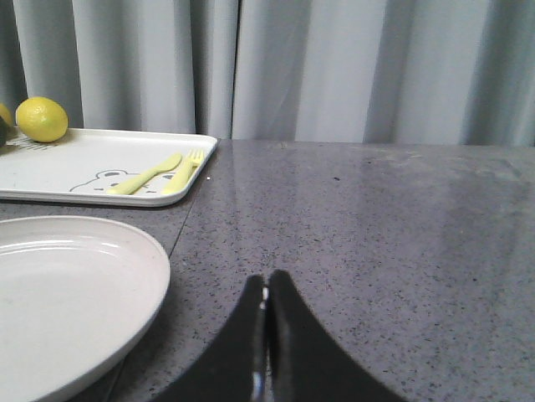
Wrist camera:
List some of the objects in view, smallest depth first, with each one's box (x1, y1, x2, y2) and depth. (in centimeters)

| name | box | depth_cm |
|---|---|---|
| white plate | [0, 216, 170, 402] | 27.9 |
| yellow knife | [106, 153, 182, 194] | 45.2 |
| white tray | [0, 128, 217, 207] | 53.2 |
| yellow fork | [161, 149, 205, 195] | 55.5 |
| yellow fruit | [16, 96, 68, 142] | 58.8 |

